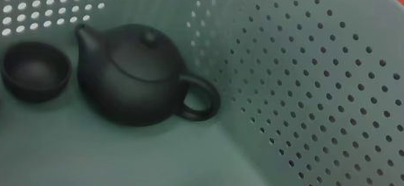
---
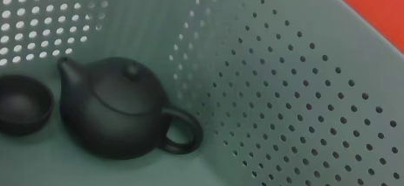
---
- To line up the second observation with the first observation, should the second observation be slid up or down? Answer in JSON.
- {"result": "up"}
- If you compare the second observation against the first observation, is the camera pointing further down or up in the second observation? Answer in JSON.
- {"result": "up"}
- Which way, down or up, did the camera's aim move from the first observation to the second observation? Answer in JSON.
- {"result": "up"}
